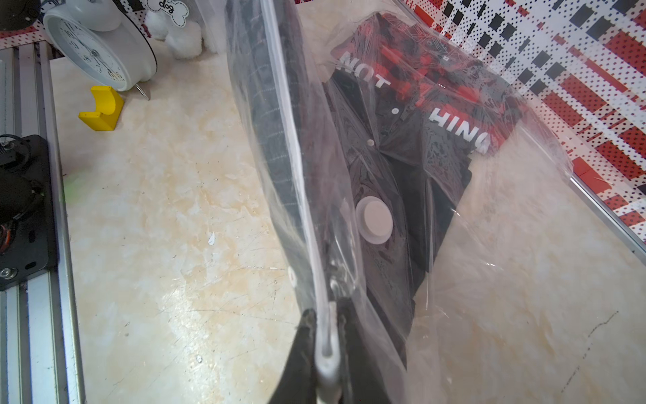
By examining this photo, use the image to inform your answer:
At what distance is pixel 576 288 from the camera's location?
12.46 inches

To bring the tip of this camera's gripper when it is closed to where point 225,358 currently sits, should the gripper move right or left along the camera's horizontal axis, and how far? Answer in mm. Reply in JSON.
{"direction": "left", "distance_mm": 111}

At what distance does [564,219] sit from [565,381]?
0.215m

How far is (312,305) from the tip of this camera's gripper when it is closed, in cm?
1.3

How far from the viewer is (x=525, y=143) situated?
415 millimetres

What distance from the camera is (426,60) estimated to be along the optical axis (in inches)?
19.09

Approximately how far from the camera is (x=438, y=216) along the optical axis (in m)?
0.340

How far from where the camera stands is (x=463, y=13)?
482 mm

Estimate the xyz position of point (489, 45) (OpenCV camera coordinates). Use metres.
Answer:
(0.340, -0.294, 0.464)

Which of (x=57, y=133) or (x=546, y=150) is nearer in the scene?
(x=57, y=133)

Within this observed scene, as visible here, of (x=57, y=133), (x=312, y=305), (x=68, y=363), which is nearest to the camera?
(x=312, y=305)

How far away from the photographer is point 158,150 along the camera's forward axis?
350 mm

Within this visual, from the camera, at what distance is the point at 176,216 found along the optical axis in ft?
1.022

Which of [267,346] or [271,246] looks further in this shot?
[271,246]

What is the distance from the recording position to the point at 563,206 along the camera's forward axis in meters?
0.367

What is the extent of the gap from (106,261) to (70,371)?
10.7 centimetres

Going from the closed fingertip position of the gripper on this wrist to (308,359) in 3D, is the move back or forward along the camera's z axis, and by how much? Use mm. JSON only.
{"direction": "back", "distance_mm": 27}

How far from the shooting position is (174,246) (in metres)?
0.297

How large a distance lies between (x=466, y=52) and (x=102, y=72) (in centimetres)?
68.3

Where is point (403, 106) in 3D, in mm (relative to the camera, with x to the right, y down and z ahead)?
(150, -162, 424)

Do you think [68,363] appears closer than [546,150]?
Yes

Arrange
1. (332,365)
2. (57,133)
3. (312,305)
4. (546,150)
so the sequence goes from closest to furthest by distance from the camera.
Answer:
(332,365)
(312,305)
(57,133)
(546,150)

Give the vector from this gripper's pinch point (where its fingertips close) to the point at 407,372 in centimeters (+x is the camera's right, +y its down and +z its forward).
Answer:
(9.6, 13.6, 16.7)

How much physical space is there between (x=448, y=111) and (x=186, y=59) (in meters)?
0.495

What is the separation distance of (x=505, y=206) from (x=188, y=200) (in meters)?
0.482

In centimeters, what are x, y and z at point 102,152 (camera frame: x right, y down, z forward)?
(-33.5, -6.6, 34.1)

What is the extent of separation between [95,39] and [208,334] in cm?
37.9
